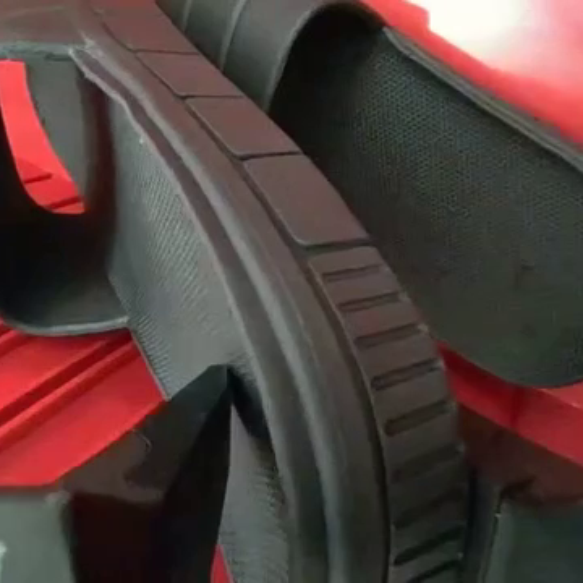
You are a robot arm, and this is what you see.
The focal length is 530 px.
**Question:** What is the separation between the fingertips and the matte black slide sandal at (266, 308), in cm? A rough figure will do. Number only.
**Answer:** 4

